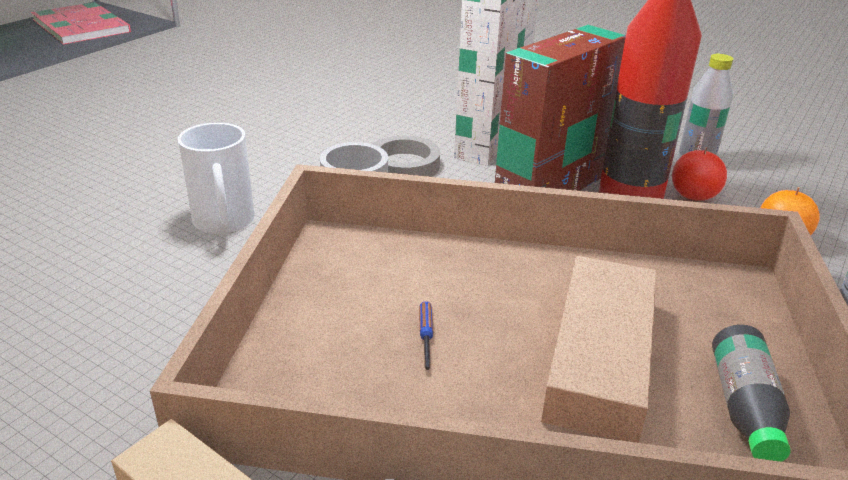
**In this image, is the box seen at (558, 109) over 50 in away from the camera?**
No

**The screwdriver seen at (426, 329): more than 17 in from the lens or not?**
Yes

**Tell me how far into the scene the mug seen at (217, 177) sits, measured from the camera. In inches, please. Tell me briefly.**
33.6 in from the camera.

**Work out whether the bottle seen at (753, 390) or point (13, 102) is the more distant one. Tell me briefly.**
Farther: point (13, 102)

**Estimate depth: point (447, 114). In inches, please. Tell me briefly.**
Maybe 49.1 in.

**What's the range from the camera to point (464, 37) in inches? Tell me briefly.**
Its depth is about 39.6 in.

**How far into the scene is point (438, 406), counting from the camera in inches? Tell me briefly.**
Maybe 26.9 in.

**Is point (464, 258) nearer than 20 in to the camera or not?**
No

